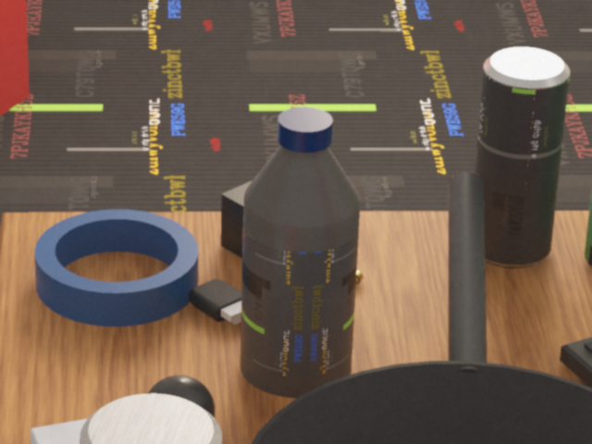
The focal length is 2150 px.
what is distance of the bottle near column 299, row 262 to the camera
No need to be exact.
Maybe 1.2 meters.
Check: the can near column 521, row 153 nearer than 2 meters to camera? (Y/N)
Y
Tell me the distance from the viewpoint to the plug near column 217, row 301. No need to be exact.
That's 1.3 meters.
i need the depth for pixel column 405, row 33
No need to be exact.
Depth: 3.2 meters.
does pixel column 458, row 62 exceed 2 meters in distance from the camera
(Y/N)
Y
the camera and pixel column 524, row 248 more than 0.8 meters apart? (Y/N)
Y
